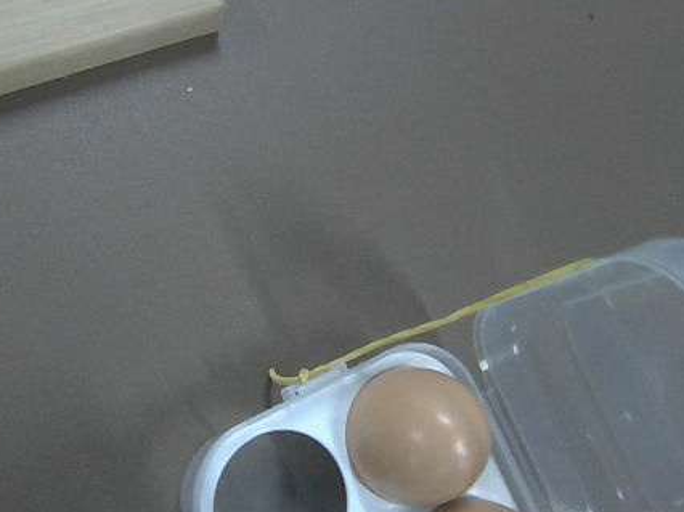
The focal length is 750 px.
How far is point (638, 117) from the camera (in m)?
0.367
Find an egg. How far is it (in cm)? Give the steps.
Pixel: (418, 429)
Edge pixels: (346, 436), (490, 436)
Apparent span = 490 - 346 = 144 px
Real span ~ 4.4 cm
Distance = focal length * real span / apparent span = 750 * 4.4 / 144 = 22.9 cm
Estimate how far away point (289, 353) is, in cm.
26.9
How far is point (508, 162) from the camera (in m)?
0.330
